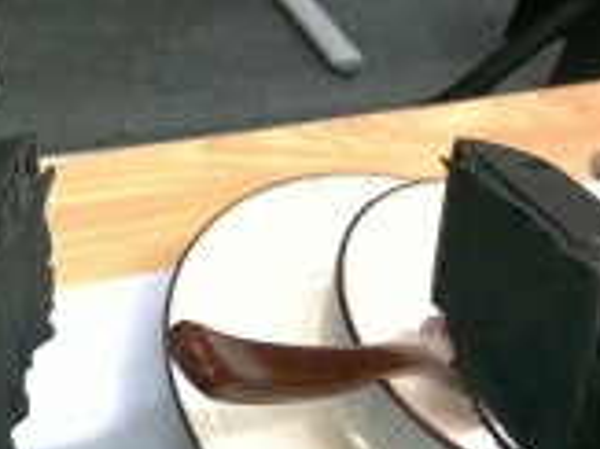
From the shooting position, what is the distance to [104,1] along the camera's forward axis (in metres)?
1.649

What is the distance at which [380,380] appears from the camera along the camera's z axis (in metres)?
0.210

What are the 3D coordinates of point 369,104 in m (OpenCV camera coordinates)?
(0.129, -0.234, 1.583)

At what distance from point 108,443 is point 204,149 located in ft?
0.623

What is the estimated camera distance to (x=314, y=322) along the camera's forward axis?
0.307m

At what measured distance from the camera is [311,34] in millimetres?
1667

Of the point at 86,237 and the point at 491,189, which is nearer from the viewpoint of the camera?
the point at 491,189

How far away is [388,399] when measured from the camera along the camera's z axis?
21.0cm

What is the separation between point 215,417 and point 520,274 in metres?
0.182

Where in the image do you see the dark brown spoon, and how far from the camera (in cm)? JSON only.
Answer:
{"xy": [300, 369], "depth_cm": 17.5}

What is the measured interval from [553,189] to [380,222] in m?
0.166

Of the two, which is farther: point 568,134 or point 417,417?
point 568,134

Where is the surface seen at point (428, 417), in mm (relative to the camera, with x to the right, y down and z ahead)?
(31, 47, 209)

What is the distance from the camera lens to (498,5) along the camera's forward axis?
2036 millimetres

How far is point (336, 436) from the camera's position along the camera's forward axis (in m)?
0.274

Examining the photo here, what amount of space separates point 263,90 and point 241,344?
1.406 metres

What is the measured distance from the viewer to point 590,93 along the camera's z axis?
1.780ft

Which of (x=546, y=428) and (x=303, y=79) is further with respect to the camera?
(x=303, y=79)
